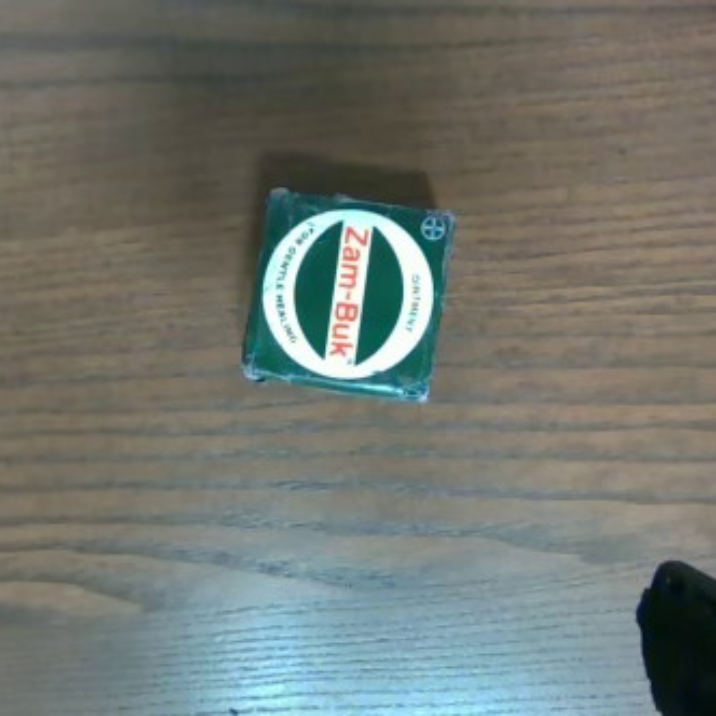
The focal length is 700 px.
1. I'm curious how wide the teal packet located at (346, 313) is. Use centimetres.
6.1
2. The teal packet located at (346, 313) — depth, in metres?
0.230
